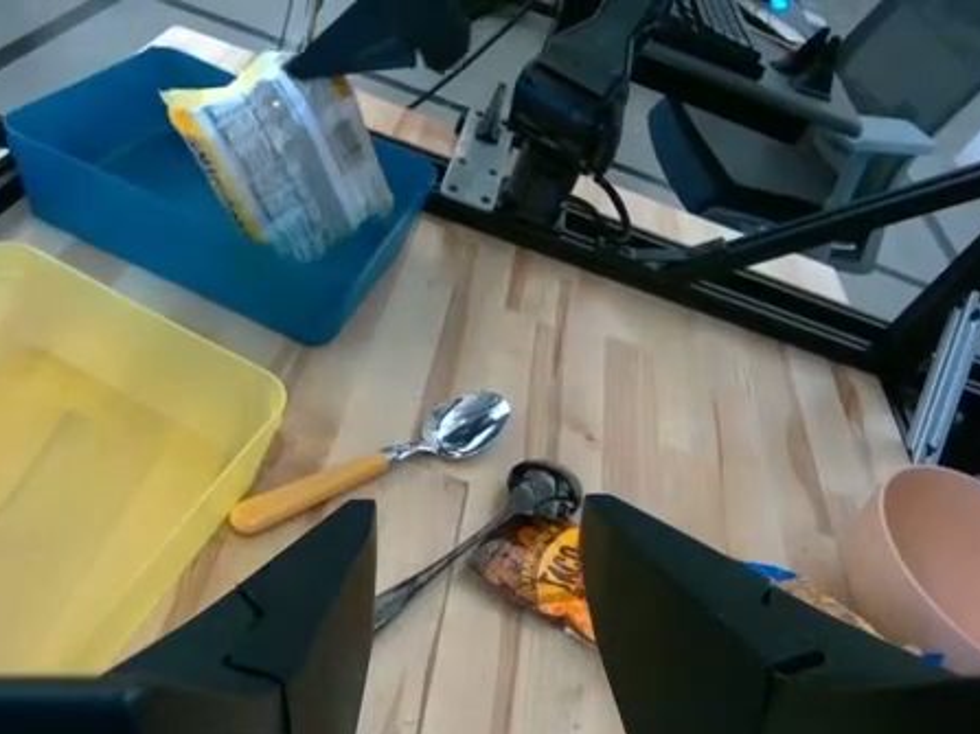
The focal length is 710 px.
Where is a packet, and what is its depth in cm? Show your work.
Position in the image: (281, 150)
Opposite edges: (239, 71), (345, 237)
Size in pixels = sqrt((345 - 239)**2 + (237 - 71)**2) = 197 px
Actual size ~ 11.9 cm
Distance from the camera = focal length * actual size / size in pixels = 710 * 11.9 / 197 = 42.9 cm
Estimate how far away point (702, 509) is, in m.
0.482
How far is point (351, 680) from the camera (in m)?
0.085
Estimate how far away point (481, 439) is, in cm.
45.3
